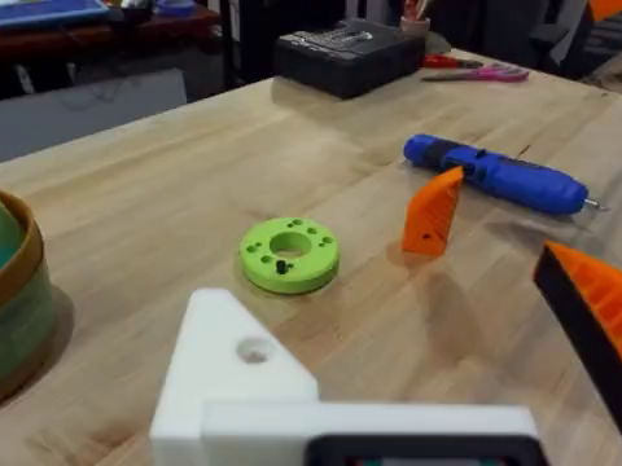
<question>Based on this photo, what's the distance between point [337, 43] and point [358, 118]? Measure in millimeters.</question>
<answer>164mm</answer>
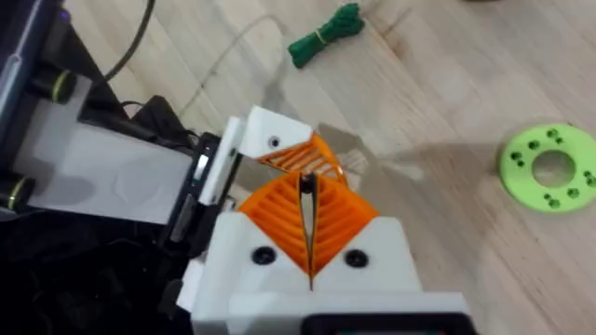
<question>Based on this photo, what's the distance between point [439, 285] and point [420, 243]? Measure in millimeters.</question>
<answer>52mm</answer>
